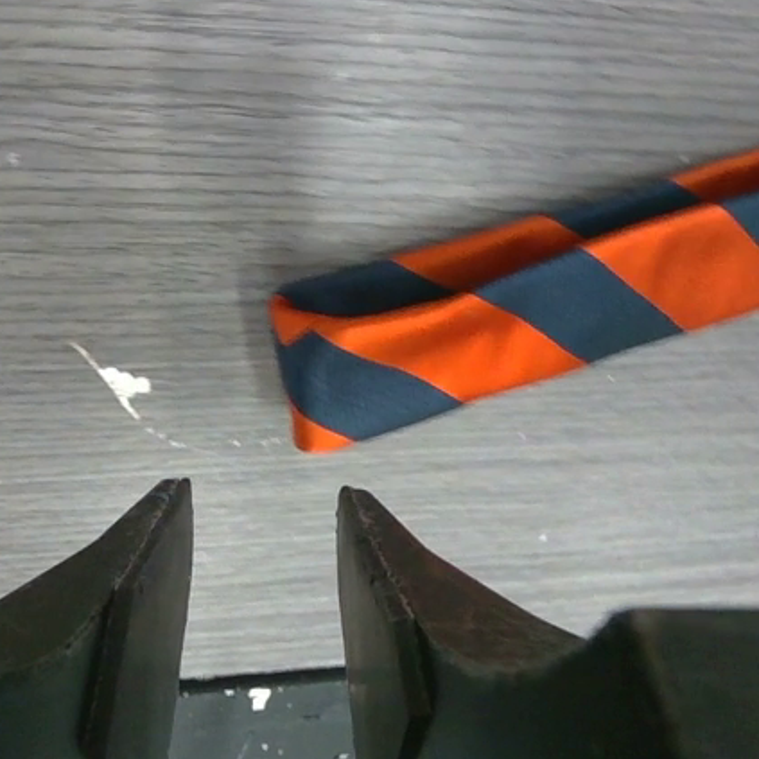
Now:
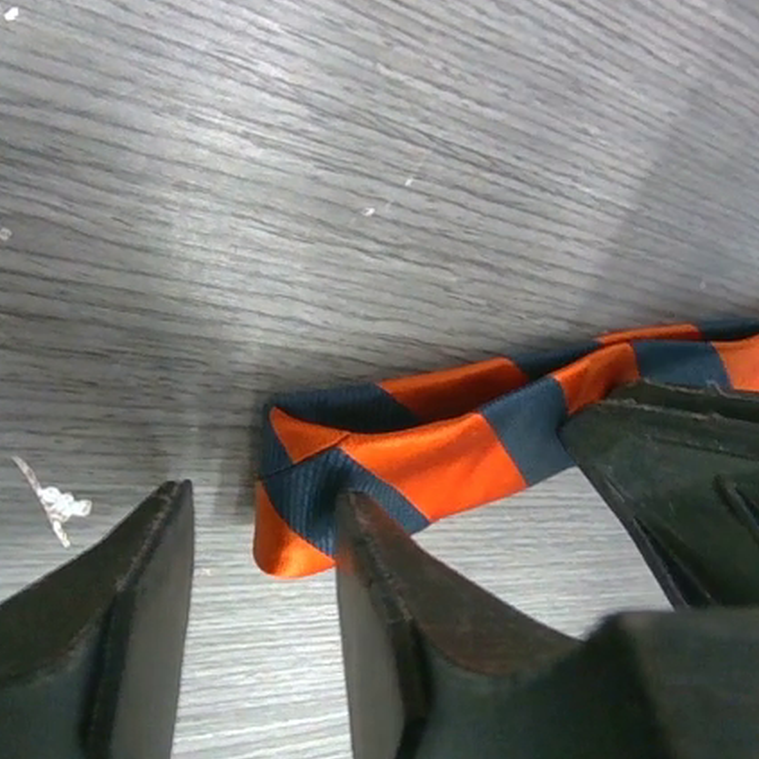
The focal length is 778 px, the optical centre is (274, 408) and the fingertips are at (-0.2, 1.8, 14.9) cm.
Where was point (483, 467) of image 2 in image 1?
[512, 346]
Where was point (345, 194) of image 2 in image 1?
[310, 64]
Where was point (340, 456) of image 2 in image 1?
[338, 351]
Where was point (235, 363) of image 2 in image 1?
[246, 241]
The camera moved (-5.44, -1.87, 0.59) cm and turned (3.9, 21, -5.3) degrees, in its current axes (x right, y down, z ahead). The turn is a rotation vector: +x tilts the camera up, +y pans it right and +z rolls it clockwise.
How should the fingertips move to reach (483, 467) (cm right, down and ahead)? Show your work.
In image 1: (512, 346)
Lens distortion: small
Without the rotation = (512, 346) rotated by (-3.9, -21, 5.3) degrees = (222, 409)
Parallax in x = 222 - 483 = -261 px
Pixels from centre = 222 - 274 = -52 px
Depth = (focal length * move right - pixels from centre * move ahead) / parallax = (778 * (-5.44) - (-52) * 0.59) / (-261) = (-4232.32 - (-30.68)) / (-261) = -4201.64 / (-261) = 16.1 cm
Right of the camera = (x - centre x) * depth / focal length = (483 - 274) * 16.1 / 778 = 4.3 cm
Down from the camera = (y - centre y) * depth / focal length = (467 - 408) * 16.1 / 778 = 1.2 cm
From the fingertips = (right, down, depth) - fingertips = (4.3, 1.2, 16.1) - (-0.2, 1.8, 14.9) = (4.5, -0.6, 1.2) cm
Between the fingers? maybe
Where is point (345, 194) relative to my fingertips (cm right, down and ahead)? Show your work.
In image 1: (310, 64)
Lens distortion: small
Without the rotation = (310, 64) rotated by (-3.9, -21, 5.3) degrees = (50, 104)
Parallax in x = 50 - 345 = -295 px
Pixels from centre = 50 - 274 = -224 px
Depth = (focal length * move right - pixels from centre * move ahead) / parallax = (778 * (-5.44) - (-224) * 0.59) / (-295) = (-4232.32 - (-132.16)) / (-295) = -4100.16 / (-295) = 13.9 cm
Right of the camera = (x - centre x) * depth / focal length = (345 - 274) * 13.9 / 778 = 1.3 cm
Down from the camera = (y - centre y) * depth / focal length = (194 - 408) * 13.9 / 778 = -3.8 cm
From the fingertips = (right, down, depth) - fingertips = (1.3, -3.8, 13.9) - (-0.2, 1.8, 14.9) = (1.5, -5.6, -1.0) cm
Between the fingers? no
